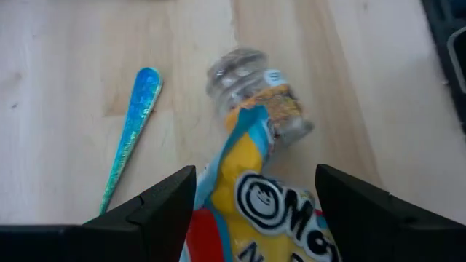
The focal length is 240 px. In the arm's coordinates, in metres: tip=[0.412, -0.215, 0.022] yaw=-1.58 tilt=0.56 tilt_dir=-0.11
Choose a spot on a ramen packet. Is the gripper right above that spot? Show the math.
Ramen packet: at (254, 214)
Going straight down, the gripper lands at: (256, 174)
Error right in the image ≈ -0.004 m
Error up in the image ≈ -0.015 m
Image right, in the arm's axes = (cos(yaw), sin(yaw)) = (cos(-1.58), sin(-1.58)) = (-0.009, -1.000)
Image up, in the arm's axes = (-sin(yaw), cos(yaw)) = (1.000, -0.009)
Move = error right × image right + error up × image up = -0.004 × (-0.009, -1.000) + (-0.015) × (1.000, -0.009) = (-0.015, 0.004) m
New position = tip + move = (0.412, -0.215) + (-0.015, 0.004) = (0.397, -0.211) m
Length of the move = √((-0.015)² + 0.004²) = 0.016 m
Lined up (within 0.02 m)? 0.016 < 0.02, so yes
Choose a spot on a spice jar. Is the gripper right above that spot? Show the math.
Spice jar: at (259, 94)
Going straight down, the gripper lands at: (256, 174)
Error right in the image ≈ 0.002 m
Error up in the image ≈ 0.037 m
Image right, in the arm's axes = (cos(yaw), sin(yaw)) = (cos(-1.58), sin(-1.58)) = (-0.009, -1.000)
Image up, in the arm's axes = (-sin(yaw), cos(yaw)) = (1.000, -0.009)
Move = error right × image right + error up × image up = 0.002 × (-0.009, -1.000) + 0.037 × (1.000, -0.009) = (0.037, -0.002) m
New position = tip + move = (0.412, -0.215) + (0.037, -0.002) = (0.449, -0.217) m
Length of the move = √(0.037² + (-0.002)²) = 0.037 m
Lined up (within 0.02 m)? 0.037 ≥ 0.02, so no
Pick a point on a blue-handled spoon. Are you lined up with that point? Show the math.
Blue-handled spoon: at (135, 135)
Going straight down, the gripper lands at: (256, 174)
Error right in the image ≈ -0.069 m
Error up in the image ≈ 0.025 m
Image right, in the arm's axes = (cos(yaw), sin(yaw)) = (cos(-1.58), sin(-1.58)) = (-0.009, -1.000)
Image up, in the arm's axes = (-sin(yaw), cos(yaw)) = (1.000, -0.009)
Move = error right × image right + error up × image up = -0.069 × (-0.009, -1.000) + 0.025 × (1.000, -0.009) = (0.026, 0.069) m
New position = tip + move = (0.412, -0.215) + (0.026, 0.069) = (0.438, -0.146) m
Length of the move = √(0.026² + 0.069²) = 0.074 m
Lined up (within 0.02 m)? 0.074 ≥ 0.02, so no
